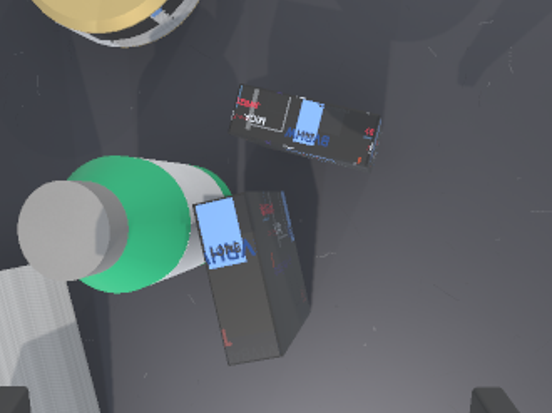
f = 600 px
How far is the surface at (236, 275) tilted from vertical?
90 deg

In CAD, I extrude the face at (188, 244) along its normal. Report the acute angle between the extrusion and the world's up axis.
90 deg

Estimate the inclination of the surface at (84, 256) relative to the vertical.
90 deg

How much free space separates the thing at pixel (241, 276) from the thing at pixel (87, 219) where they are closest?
0.004 m

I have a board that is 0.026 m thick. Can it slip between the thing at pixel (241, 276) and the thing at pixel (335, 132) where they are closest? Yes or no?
No

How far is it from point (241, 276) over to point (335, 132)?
0.059 m

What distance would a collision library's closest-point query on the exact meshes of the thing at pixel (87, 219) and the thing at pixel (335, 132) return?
0.025 m

